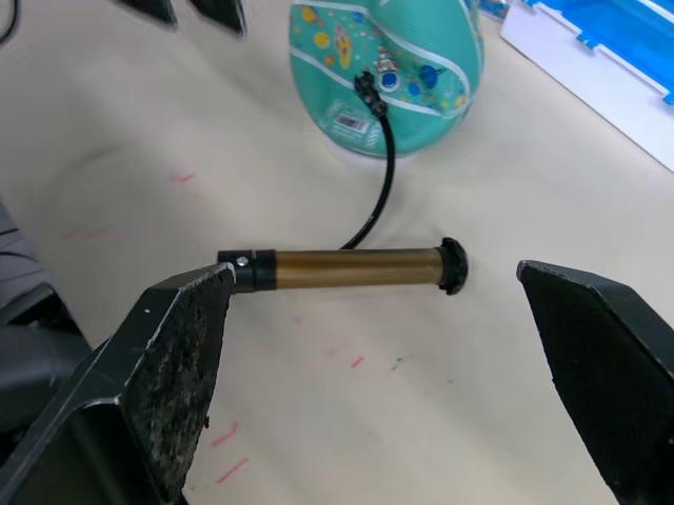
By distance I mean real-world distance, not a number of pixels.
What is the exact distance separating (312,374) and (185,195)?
0.633ft

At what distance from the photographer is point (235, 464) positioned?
26.1 cm

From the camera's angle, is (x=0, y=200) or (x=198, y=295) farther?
(x=0, y=200)

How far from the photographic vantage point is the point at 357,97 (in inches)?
14.14

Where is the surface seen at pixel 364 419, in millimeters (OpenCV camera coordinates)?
(19, 117, 283)

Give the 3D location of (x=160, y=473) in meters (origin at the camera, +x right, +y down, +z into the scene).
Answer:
(-0.028, 0.035, 0.063)

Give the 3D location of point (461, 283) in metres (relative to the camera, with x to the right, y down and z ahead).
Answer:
(0.098, 0.027, 0.325)

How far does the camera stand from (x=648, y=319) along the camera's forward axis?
0.219 feet

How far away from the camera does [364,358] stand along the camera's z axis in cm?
30.6

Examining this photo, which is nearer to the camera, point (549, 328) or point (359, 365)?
point (549, 328)

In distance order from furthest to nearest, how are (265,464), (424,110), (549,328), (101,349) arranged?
(424,110)
(265,464)
(549,328)
(101,349)

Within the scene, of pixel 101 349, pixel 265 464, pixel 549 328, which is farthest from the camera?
pixel 265 464

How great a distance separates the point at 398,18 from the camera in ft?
1.07

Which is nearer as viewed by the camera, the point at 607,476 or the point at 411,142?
the point at 607,476

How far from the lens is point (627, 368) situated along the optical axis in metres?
0.07

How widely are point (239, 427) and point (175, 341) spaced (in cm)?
23.0

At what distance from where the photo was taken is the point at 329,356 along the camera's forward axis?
0.998ft

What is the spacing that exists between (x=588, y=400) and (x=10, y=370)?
489 mm

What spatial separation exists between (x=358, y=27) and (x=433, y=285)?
22.9cm

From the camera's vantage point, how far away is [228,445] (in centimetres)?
26.6

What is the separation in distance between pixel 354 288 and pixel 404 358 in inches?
2.65

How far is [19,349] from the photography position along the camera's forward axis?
0.41m

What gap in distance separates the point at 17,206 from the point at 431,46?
36.6 cm
